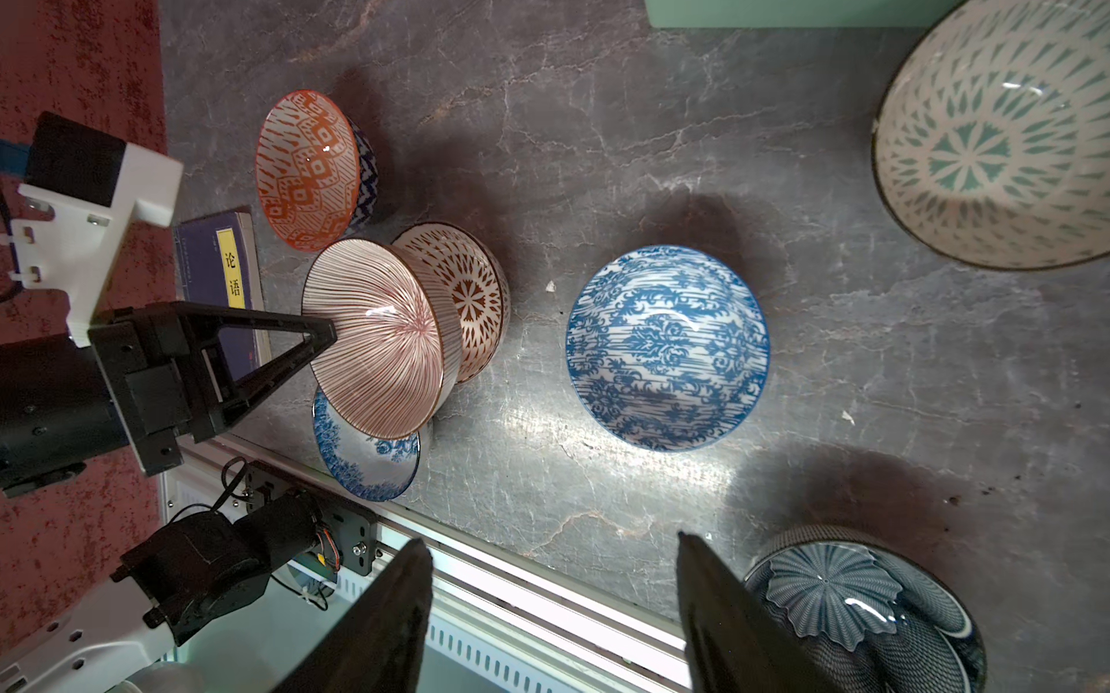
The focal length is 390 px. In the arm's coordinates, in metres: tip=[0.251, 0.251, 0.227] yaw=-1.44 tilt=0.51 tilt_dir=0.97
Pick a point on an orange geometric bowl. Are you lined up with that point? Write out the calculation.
Orange geometric bowl: pixel (306, 167)
Spot straight below the gripper: (658, 380)
Error right in the image: about -0.318 m
Error up in the image: about 0.163 m
Image right, in the arm's axes = (cos(yaw), sin(yaw)) = (cos(-1.44), sin(-1.44)) = (0.130, -0.991)
Image up, in the arm's axes = (-sin(yaw), cos(yaw)) = (0.991, 0.130)
Move = error right * image right + error up * image up = -0.318 * (0.130, -0.991) + 0.163 * (0.991, 0.130) = (0.120, 0.336) m
Target = tip + move = (0.251, 0.251) + (0.120, 0.336) = (0.371, 0.587) m
Length of the move = sqrt(0.120^2 + 0.336^2) = 0.357 m
Lined up (within 0.02 m)? 0.357 >= 0.02, so no
